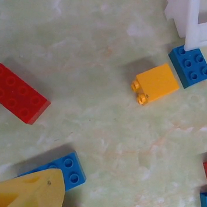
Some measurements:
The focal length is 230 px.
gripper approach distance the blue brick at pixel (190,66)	18 cm
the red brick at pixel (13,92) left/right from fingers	Left: 13 cm
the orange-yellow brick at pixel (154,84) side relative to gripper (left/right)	Right
